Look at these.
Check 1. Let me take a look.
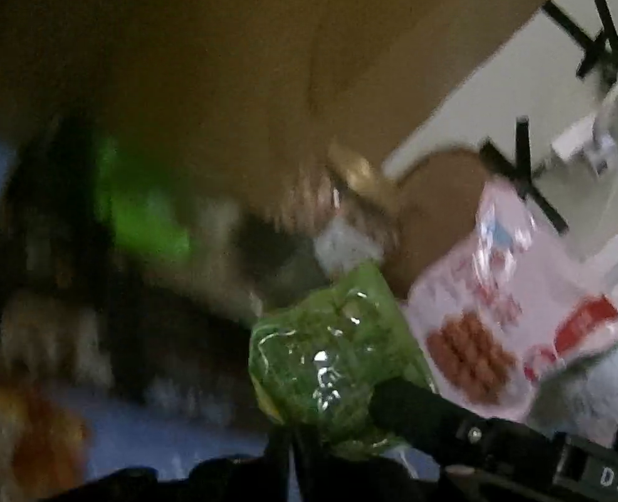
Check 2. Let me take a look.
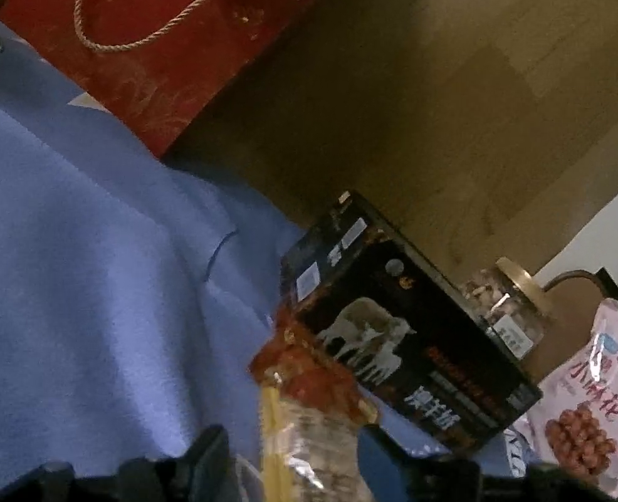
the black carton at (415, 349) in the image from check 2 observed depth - 0.291 m
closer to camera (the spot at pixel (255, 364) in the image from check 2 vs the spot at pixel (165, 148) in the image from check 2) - the spot at pixel (255, 364) in the image from check 2
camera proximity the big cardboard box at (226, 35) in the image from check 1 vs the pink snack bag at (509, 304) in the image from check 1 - the big cardboard box
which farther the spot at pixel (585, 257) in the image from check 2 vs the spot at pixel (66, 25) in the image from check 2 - the spot at pixel (585, 257) in the image from check 2
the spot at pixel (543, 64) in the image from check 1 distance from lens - 0.430 m
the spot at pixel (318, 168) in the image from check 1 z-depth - 0.402 m
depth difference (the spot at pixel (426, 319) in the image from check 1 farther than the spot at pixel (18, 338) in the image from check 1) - 0.337 m
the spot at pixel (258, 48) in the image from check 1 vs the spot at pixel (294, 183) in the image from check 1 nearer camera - the spot at pixel (258, 48) in the image from check 1
